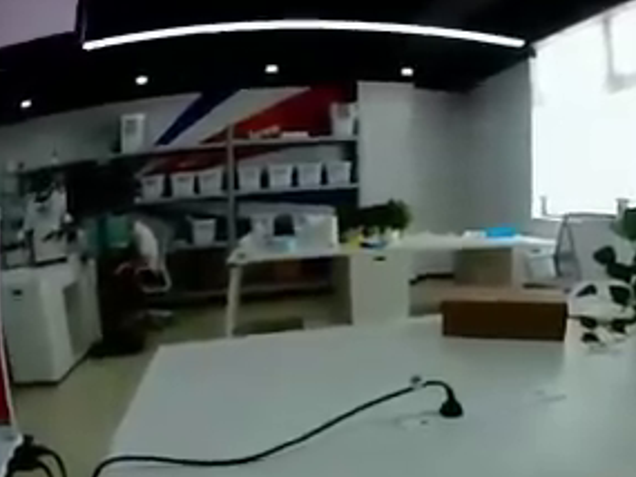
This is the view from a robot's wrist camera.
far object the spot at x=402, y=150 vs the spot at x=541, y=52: the spot at x=402, y=150
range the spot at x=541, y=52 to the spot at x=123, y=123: 5.67 m
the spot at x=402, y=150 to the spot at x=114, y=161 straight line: 4.21 m
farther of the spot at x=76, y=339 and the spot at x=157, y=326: the spot at x=157, y=326
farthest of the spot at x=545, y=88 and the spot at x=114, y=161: the spot at x=114, y=161
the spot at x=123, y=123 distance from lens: 6.40 m
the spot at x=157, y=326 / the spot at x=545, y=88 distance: 5.26 m
